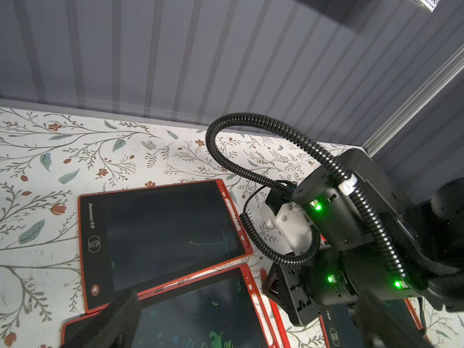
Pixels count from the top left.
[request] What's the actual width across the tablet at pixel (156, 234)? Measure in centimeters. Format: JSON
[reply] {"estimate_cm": 14.3}
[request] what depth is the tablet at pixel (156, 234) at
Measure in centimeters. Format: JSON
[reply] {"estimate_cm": 31.4}
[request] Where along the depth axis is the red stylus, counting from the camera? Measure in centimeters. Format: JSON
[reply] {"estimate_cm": 30.9}
